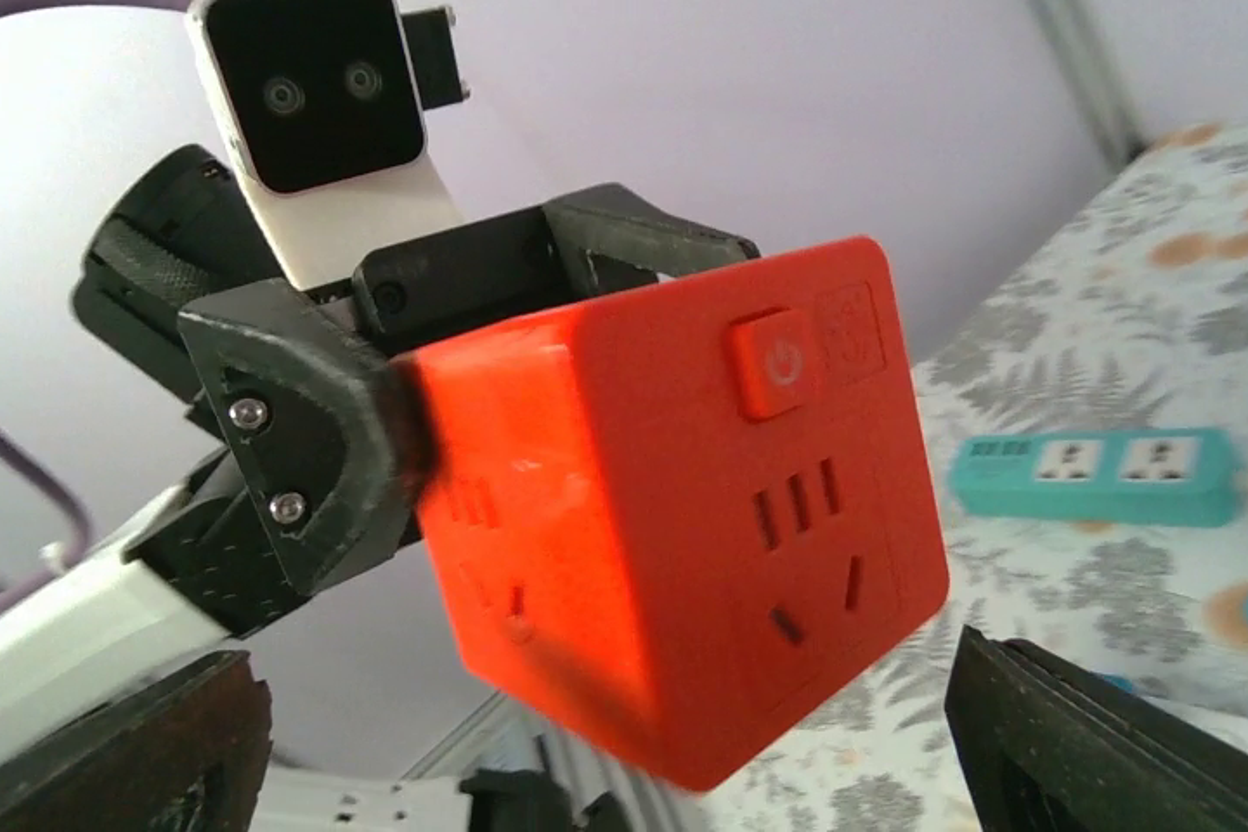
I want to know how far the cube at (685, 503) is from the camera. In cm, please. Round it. 9 cm.
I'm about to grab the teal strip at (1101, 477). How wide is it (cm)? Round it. 6 cm.
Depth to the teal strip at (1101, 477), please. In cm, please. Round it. 45 cm.
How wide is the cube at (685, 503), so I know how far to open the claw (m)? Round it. 0.08 m.
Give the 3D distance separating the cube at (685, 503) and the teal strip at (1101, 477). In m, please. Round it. 0.46 m.
